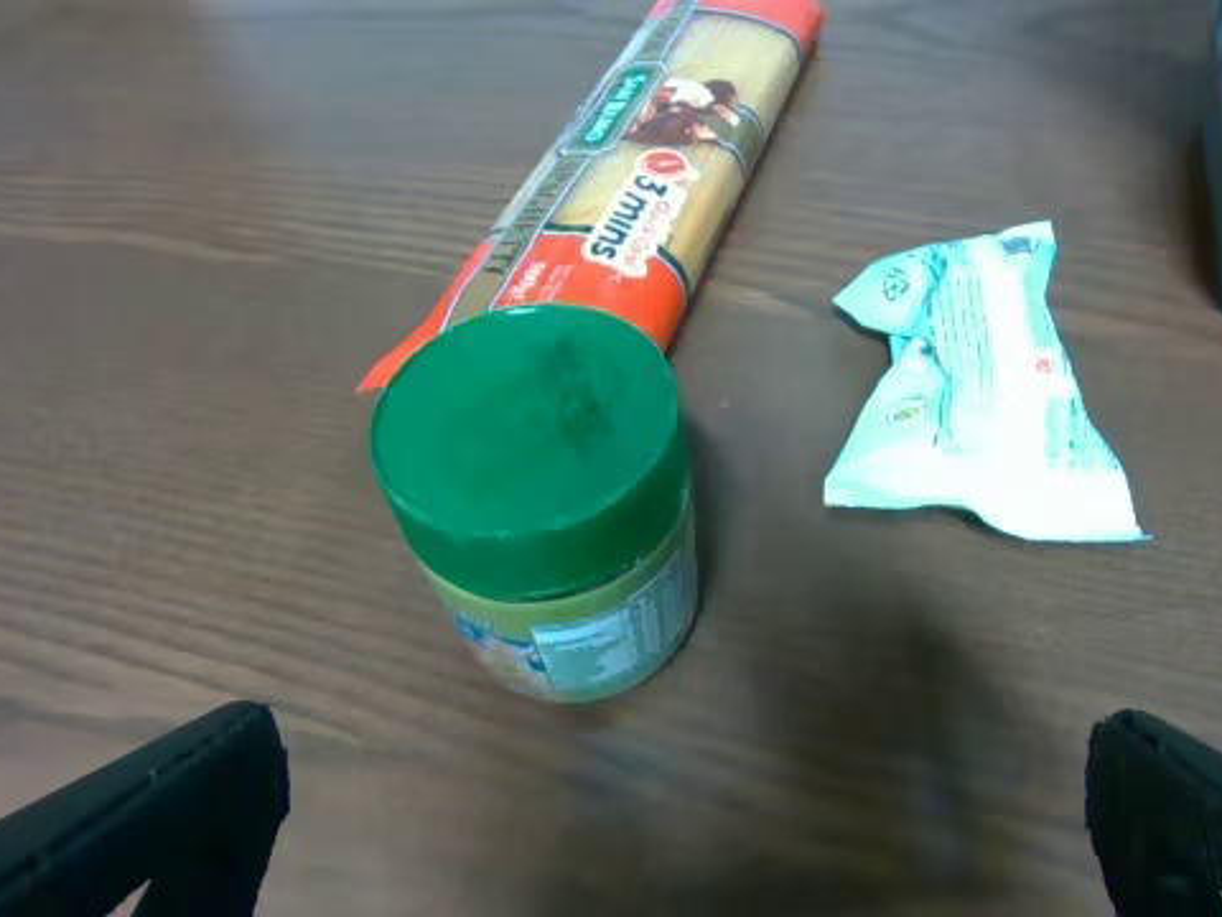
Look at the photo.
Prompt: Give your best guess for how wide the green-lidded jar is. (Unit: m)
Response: 0.059m

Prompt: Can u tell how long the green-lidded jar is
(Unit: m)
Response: 0.095m

